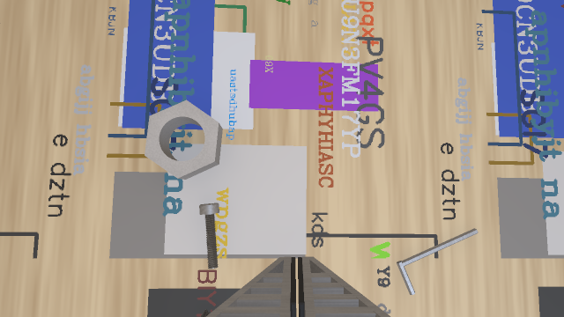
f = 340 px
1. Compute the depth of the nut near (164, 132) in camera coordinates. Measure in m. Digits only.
0.161
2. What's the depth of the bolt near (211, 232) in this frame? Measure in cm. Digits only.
16.4
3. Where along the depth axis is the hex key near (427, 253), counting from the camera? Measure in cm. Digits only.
17.3
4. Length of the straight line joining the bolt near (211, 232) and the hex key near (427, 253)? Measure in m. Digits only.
0.110
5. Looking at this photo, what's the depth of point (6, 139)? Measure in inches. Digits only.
6.6
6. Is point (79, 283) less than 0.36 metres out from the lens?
Yes.
